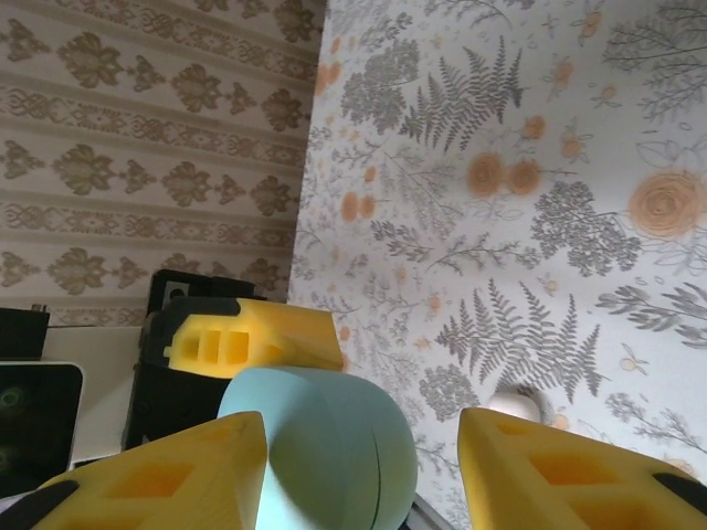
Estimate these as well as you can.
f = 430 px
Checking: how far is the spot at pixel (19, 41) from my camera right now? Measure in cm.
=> about 51.9 centimeters
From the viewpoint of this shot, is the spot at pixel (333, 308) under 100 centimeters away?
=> yes
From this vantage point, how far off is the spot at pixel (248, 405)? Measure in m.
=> about 0.110 meters
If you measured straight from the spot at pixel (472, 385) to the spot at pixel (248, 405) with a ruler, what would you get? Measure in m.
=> about 0.313 meters
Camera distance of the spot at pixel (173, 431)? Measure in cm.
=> about 17.0 centimeters
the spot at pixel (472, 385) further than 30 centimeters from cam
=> yes
